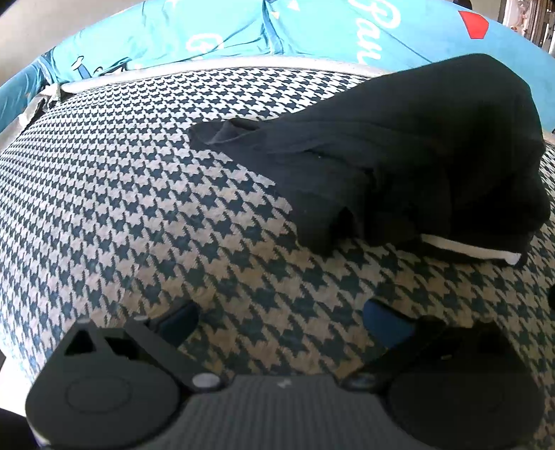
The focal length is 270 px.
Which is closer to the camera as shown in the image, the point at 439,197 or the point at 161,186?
the point at 439,197

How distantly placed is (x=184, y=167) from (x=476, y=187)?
23.4 centimetres

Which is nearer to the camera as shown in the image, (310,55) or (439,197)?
(439,197)

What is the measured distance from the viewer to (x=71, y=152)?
0.952 ft

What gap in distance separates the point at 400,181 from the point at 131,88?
1.566ft

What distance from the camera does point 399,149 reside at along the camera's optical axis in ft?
0.410

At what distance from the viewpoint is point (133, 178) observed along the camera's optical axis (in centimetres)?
23.5

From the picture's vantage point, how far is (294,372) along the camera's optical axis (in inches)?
4.92

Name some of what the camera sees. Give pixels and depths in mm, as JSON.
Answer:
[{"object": "white strip", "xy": [469, 250], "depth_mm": 145}]

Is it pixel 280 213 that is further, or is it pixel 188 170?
pixel 188 170

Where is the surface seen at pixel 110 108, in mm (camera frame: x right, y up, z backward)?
(-281, 200, -347)

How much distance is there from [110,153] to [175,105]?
106mm

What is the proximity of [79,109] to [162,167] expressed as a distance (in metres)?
0.342

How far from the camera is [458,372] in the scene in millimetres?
51

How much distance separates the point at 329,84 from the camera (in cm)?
31.0

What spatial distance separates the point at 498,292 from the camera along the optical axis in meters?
0.139

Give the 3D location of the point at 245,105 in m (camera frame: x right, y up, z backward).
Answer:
(-0.038, 0.141, -0.288)

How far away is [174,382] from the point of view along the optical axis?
0.176 ft
